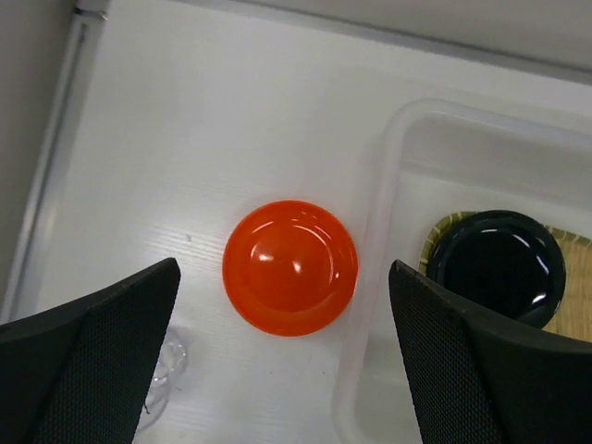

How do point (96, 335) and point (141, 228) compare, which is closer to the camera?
point (96, 335)

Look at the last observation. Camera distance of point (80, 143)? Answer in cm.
42.6 cm

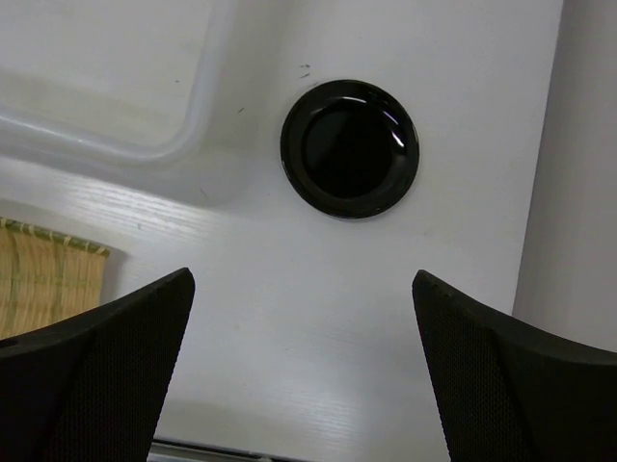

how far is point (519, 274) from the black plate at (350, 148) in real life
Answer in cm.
24.3 cm

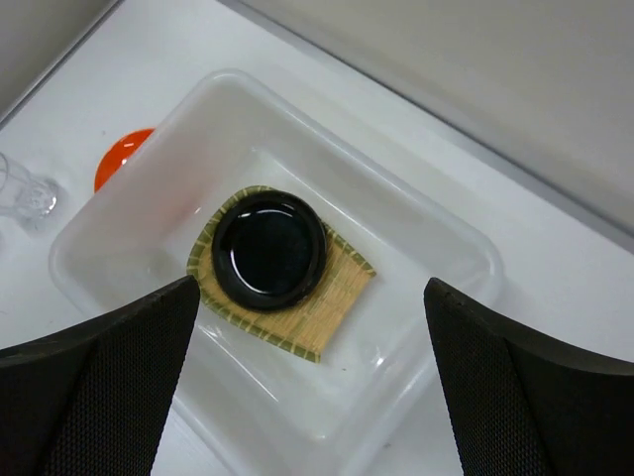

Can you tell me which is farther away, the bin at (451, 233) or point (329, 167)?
point (329, 167)

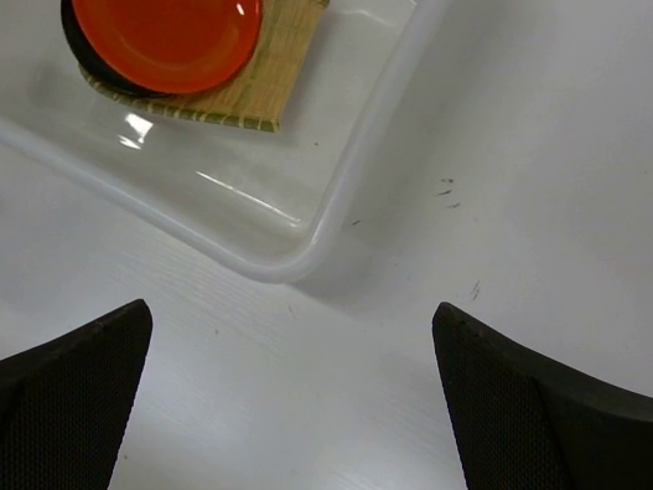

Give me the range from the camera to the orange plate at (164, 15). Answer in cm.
41.2 cm

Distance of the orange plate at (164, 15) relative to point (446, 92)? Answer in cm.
25.4 cm

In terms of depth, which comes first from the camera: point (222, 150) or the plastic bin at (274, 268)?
the plastic bin at (274, 268)

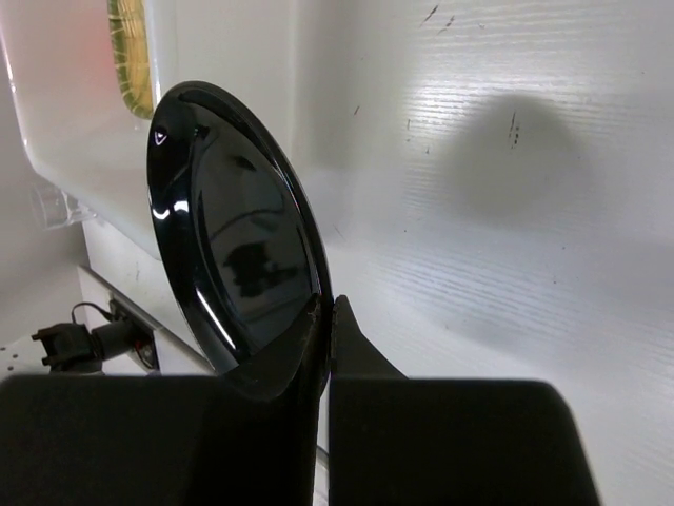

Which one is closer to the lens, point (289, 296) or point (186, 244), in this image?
point (289, 296)

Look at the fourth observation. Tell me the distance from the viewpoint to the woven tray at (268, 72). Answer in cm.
41.9 cm

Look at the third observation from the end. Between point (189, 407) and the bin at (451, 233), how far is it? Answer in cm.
29.1 cm

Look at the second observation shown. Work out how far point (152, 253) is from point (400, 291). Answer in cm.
26.1 cm

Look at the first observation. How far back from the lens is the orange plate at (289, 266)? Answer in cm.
41.8 cm

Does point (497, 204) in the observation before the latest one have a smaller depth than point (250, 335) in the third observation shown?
yes

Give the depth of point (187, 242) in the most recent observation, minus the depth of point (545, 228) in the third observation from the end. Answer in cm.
-26.4 cm

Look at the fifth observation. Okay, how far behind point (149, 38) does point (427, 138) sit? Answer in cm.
4.8 cm

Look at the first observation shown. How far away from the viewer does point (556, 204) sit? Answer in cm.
43.2 cm

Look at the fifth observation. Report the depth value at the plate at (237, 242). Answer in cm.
19.3 cm

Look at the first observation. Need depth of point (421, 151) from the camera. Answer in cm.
37.0 cm

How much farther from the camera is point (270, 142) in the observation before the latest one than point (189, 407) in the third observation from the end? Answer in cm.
8.9 cm

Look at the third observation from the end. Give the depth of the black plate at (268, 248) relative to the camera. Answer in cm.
47.8 cm

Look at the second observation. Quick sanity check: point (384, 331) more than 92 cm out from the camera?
no

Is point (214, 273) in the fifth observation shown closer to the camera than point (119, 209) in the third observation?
yes

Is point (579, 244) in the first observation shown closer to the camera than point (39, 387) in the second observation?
no

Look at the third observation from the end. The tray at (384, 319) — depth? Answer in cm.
47.2 cm

